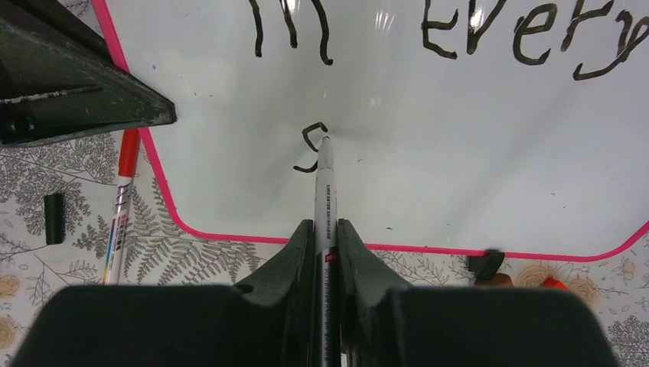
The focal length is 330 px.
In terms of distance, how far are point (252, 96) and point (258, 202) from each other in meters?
0.083

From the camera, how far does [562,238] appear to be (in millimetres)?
253

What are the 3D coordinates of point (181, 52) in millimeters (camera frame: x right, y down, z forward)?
(-74, -68, 165)

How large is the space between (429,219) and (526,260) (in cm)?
12.2

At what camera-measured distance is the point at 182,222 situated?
25.2cm

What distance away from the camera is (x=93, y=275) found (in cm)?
27.9

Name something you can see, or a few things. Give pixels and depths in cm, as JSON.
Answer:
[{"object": "board", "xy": [459, 153], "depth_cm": 20.4}, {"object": "grey marker", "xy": [324, 192], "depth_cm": 15.6}]

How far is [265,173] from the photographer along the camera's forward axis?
220 mm

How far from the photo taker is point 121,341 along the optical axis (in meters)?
0.031

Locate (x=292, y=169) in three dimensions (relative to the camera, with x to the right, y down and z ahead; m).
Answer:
(-0.023, -0.012, 0.216)

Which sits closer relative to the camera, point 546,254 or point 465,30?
point 465,30

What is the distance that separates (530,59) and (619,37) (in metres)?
0.038

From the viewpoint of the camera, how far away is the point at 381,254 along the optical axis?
0.290 metres

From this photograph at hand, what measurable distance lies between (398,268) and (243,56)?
21.2 centimetres

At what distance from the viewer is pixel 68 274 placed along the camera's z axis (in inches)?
10.96

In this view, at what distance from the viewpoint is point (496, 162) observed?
0.680 ft

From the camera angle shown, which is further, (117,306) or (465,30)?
(465,30)

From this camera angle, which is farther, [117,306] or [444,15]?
[444,15]
